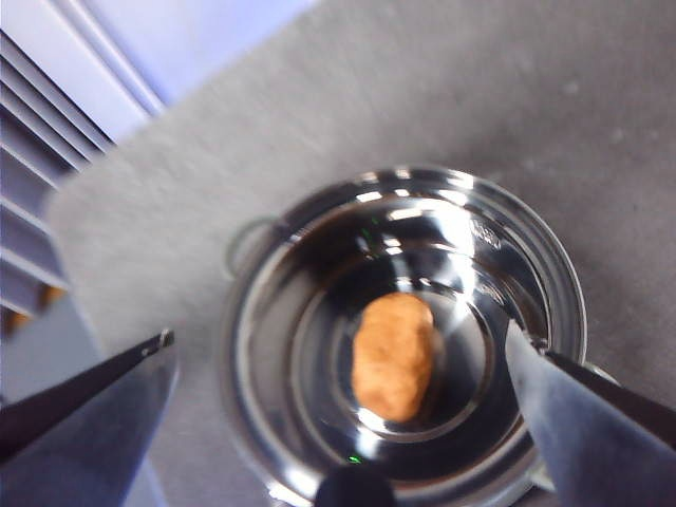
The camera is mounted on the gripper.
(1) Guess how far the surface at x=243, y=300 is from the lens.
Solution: 35 cm
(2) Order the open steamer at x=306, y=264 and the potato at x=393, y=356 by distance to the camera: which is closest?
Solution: the potato
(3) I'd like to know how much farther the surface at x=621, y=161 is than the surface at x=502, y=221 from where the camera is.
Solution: 15 cm
